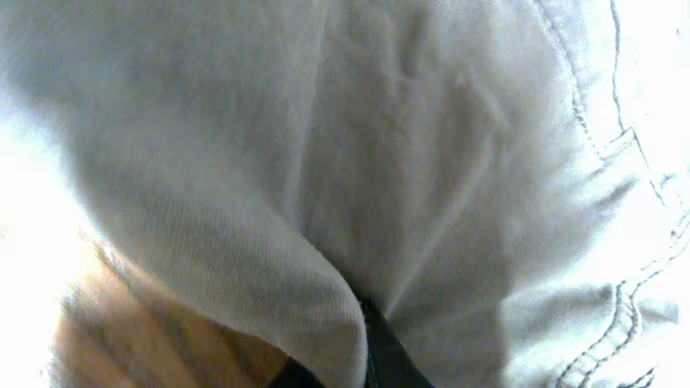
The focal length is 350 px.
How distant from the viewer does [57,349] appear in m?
0.07

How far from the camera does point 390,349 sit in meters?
0.07

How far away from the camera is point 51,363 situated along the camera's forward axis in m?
0.07

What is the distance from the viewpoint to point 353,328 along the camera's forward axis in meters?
0.08

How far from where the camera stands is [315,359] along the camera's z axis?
0.06 metres
